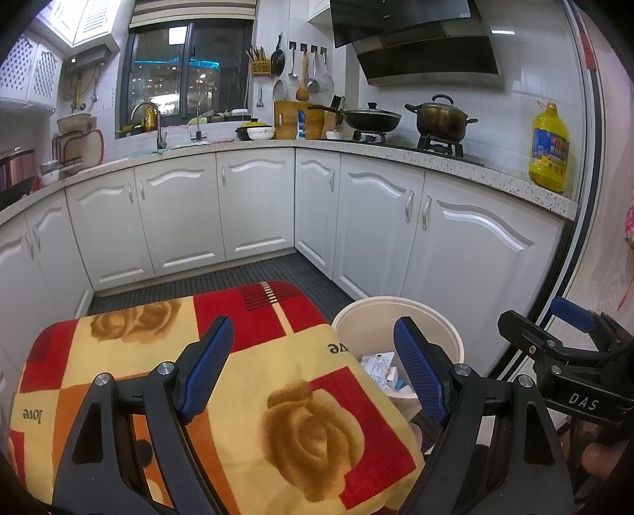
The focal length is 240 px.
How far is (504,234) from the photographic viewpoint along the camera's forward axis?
18.65 inches

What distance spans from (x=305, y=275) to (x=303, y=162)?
2.118 ft

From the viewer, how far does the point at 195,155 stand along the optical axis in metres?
1.070

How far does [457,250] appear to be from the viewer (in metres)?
0.616

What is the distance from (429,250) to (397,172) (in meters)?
0.279

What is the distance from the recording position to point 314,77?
139.0 centimetres

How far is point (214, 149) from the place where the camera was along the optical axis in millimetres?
1100

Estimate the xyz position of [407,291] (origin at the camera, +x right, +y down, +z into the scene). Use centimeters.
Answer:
(33.8, 11.4, 82.7)

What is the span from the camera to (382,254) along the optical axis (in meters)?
0.913

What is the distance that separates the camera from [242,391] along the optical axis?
244mm

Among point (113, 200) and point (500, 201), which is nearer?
point (500, 201)

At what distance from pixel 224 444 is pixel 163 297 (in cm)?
121.8

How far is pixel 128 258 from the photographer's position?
1.094 meters

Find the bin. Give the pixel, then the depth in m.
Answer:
[432, 325], 0.480 m

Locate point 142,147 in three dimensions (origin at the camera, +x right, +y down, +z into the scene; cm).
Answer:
(-118.9, -77.7, 125.2)

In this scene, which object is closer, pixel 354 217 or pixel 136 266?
pixel 354 217

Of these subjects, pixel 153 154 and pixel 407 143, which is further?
pixel 407 143

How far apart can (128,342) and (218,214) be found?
109.9 cm
